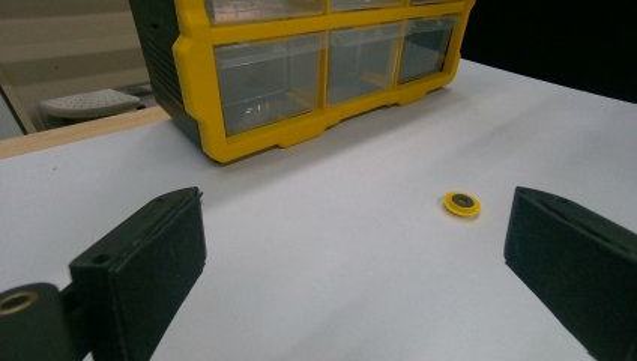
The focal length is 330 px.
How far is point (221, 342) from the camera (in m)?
0.172
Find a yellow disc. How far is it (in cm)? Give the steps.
Pixel: (460, 202)
Edges: (443, 201), (480, 207)
Apparent size = √((480 - 443)² + (207 - 201)²) = 37 px
True size ≈ 3.0 cm
Depth = focal length × true size / apparent size = 330 × 3.0 / 37 = 26.8 cm
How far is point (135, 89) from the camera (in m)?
1.258
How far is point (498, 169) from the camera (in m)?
0.322
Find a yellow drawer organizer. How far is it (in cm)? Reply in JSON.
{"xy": [268, 68], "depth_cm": 29.7}
